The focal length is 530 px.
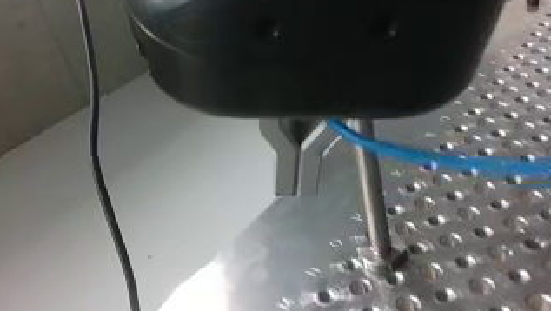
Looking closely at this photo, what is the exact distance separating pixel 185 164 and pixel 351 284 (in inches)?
65.18

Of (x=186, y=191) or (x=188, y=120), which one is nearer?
(x=186, y=191)

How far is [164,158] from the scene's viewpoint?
6.252ft

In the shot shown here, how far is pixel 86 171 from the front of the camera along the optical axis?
195.8cm

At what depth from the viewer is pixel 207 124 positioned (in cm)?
207.8

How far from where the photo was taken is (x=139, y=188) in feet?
5.75

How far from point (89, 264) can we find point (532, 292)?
1.43m

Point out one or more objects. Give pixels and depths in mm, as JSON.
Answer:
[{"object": "post", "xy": [371, 195], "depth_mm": 205}]

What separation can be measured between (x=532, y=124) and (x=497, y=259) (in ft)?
0.35

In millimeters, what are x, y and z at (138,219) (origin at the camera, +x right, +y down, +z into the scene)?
(-418, 196, 1594)

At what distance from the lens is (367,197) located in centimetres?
20.6

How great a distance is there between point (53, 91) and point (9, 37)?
0.30 metres

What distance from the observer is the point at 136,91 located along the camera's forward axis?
2618mm

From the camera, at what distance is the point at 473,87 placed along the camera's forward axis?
336 mm

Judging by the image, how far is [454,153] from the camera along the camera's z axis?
0.28 metres

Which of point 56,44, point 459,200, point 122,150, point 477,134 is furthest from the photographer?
point 56,44

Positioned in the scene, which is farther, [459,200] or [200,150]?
[200,150]

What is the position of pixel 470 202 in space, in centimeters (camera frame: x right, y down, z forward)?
(8.8, 2.1, 24.3)
